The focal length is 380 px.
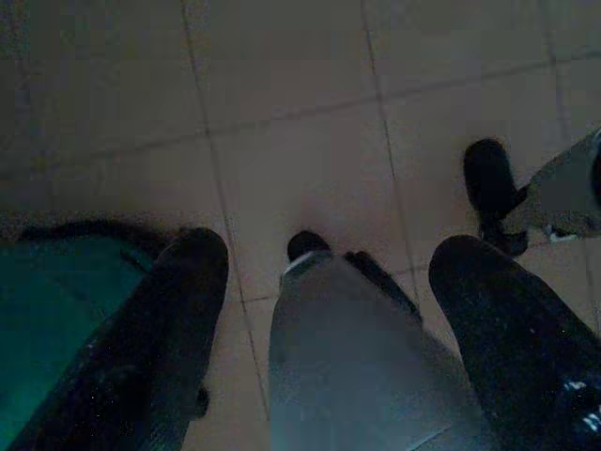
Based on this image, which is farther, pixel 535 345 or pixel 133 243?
pixel 133 243

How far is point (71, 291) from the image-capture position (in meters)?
0.400

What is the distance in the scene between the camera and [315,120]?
61.7cm

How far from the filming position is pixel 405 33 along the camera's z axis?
1.967ft

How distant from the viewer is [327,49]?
602 millimetres

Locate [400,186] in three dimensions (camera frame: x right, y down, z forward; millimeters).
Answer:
(158, -61, 627)

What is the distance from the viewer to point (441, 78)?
1.998 ft

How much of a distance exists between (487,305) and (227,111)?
1.949ft

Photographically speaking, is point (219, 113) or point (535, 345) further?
point (219, 113)

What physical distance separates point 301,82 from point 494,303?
1.929 feet

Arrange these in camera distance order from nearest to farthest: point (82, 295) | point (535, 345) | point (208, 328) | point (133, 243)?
1. point (535, 345)
2. point (208, 328)
3. point (82, 295)
4. point (133, 243)

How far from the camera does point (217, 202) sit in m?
0.629

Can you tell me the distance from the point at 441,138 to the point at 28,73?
684mm

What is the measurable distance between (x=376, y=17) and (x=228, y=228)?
1.358 feet

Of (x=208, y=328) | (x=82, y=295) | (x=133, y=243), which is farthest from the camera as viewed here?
(x=133, y=243)

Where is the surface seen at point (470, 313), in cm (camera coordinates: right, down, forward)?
(3.6, 1.9, 8.2)

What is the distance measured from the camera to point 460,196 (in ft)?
2.061

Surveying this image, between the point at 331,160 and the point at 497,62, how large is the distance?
0.308 meters

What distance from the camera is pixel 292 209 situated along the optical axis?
630 mm

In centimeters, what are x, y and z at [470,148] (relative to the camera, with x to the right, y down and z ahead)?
(27.2, -12.2, 61.8)

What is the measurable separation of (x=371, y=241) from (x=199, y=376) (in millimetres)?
570

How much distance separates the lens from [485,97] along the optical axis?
61.2cm
